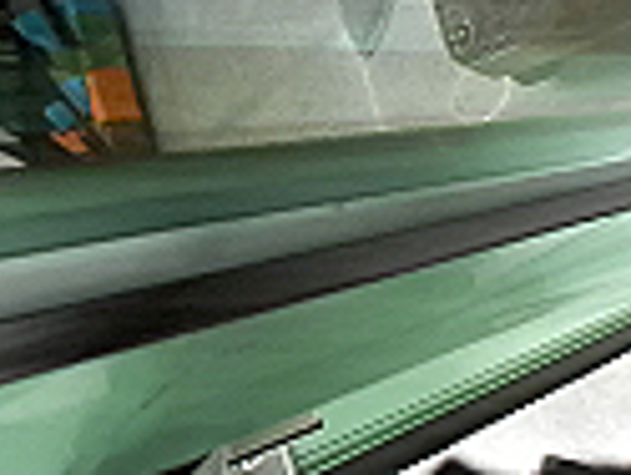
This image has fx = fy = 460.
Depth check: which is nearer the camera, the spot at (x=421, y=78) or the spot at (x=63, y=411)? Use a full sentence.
Of the spot at (x=421, y=78) and the spot at (x=63, y=411), the camera is closer to the spot at (x=63, y=411).
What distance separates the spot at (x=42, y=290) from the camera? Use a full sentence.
By my estimate, the spot at (x=42, y=290) is 18.2 cm from the camera.
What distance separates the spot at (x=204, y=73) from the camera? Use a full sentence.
In camera coordinates, the spot at (x=204, y=73) has a depth of 20.9 cm.
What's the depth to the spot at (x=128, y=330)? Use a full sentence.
In camera coordinates, the spot at (x=128, y=330) has a depth of 18.5 cm.
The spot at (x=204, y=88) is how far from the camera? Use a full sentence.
In this image, the depth of the spot at (x=204, y=88) is roughly 20.7 cm.
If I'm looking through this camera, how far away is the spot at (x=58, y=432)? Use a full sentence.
Relative to the camera, the spot at (x=58, y=432) sits at a depth of 18.2 cm.
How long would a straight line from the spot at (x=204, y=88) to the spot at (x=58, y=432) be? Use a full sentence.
The spot at (x=204, y=88) and the spot at (x=58, y=432) sit about 15.6 cm from each other.
